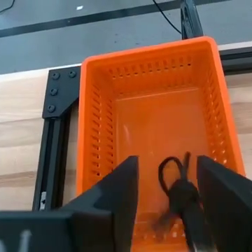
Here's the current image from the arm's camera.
Distance from the jaw tips to the orange basket near column 154, row 91 along the approach axis?
(A) 13 cm
(B) 24 cm
(C) 42 cm
(D) 73 cm
=> A
Should the gripper go up or down in the onboard camera view so it's aimed squarely at the orange basket near column 154, row 91?
(A) down
(B) up
=> B
